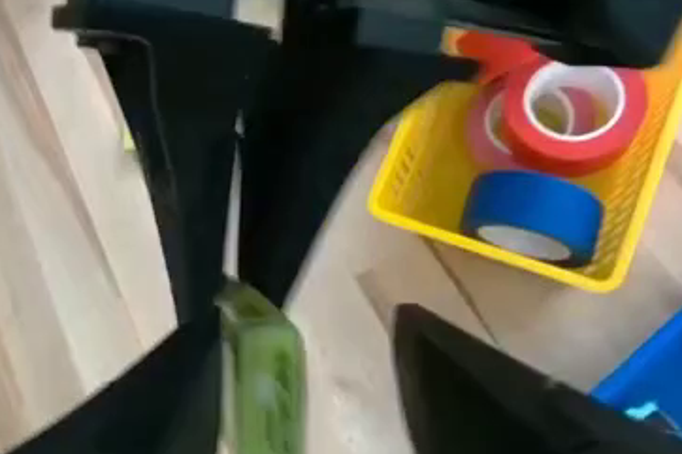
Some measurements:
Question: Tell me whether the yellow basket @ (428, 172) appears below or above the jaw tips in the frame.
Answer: Above.

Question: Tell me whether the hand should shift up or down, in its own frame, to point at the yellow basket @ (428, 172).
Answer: Down.

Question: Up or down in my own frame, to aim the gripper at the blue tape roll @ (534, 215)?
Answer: Down.

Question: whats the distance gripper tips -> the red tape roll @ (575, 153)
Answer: 21.8 cm.

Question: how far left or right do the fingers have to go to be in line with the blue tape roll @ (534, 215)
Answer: Right 10.5 cm.

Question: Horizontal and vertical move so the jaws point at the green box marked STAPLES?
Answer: Left 1.0 cm, down 0.3 cm.

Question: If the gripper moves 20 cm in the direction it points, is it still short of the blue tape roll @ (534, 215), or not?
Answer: No.

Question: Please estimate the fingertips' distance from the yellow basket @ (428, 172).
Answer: 24.1 cm.

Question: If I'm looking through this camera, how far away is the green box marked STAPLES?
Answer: 10.8 cm.

